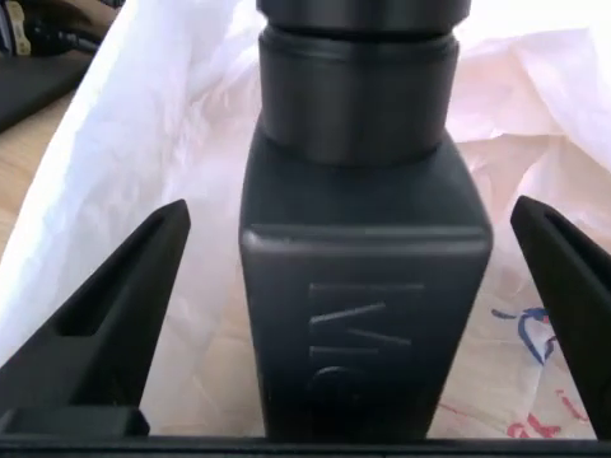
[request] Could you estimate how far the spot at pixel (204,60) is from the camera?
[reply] Close to 0.131m.
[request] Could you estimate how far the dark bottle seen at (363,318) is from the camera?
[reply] Close to 0.061m.
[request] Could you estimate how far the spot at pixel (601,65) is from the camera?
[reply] Close to 0.144m.
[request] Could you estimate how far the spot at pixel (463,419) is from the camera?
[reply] Close to 0.135m.
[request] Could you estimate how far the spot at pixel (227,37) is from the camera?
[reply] Close to 0.134m.
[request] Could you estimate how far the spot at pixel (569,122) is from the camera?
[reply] Close to 0.162m.
